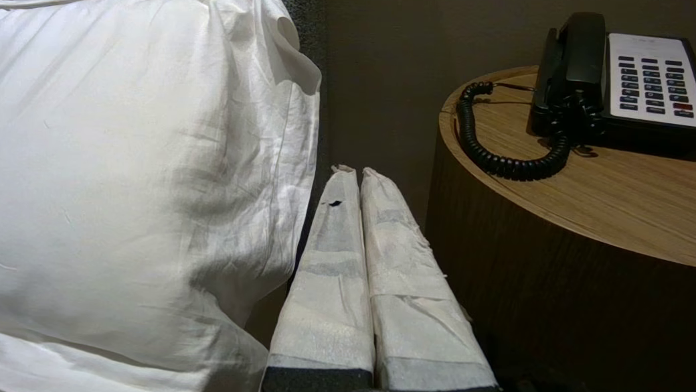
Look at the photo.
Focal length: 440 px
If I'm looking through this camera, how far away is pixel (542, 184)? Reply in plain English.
Relative to the camera, pixel (542, 184) sits at a depth of 15.8 inches.

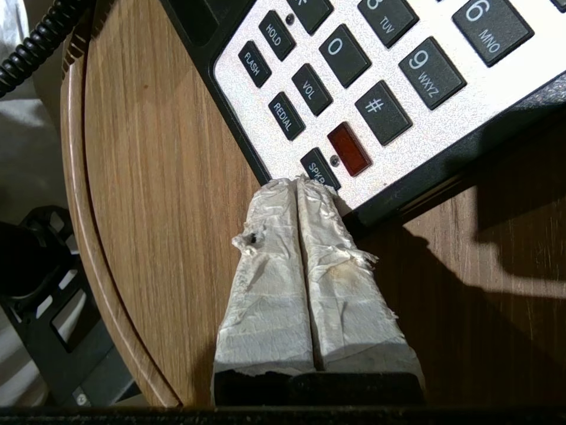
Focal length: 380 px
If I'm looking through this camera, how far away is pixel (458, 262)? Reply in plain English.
Relative to the camera, pixel (458, 262) sits at a depth of 5.5 inches.

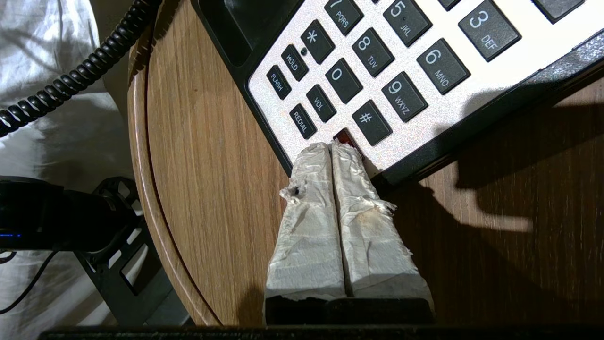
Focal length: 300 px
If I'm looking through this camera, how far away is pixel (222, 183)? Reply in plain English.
Relative to the camera, pixel (222, 183) sits at a depth of 8.6 inches.

